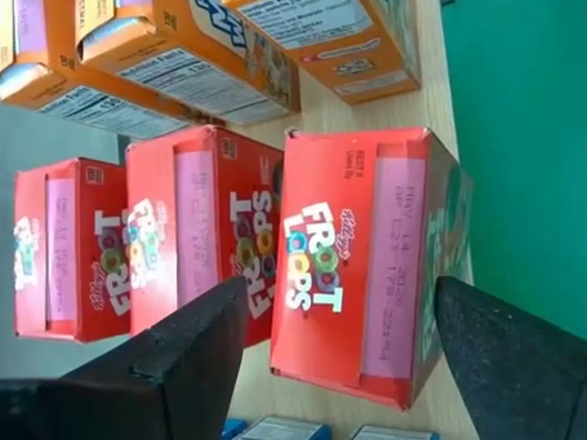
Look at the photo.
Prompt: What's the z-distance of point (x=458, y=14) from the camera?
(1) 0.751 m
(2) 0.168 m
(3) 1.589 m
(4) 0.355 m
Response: 4

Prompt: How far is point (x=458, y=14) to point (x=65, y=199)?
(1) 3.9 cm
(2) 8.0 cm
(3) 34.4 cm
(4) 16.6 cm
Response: 3

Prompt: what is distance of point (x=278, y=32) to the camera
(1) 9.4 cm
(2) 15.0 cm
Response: 2

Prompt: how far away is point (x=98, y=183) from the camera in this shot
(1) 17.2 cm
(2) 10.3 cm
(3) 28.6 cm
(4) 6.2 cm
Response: 1

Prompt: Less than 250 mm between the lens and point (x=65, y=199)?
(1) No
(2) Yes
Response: 2

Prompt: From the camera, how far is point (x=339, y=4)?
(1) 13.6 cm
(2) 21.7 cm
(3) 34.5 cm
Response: 1

